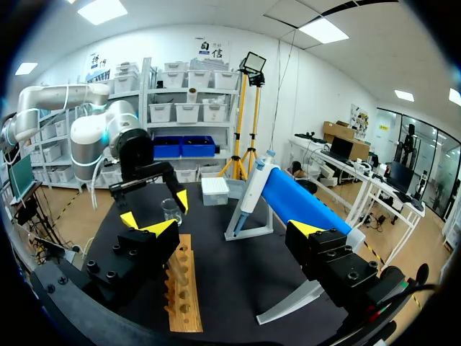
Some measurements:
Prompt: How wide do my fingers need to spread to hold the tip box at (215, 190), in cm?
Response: 10.9 cm

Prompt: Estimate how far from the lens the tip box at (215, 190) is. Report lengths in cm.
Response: 60.1 cm

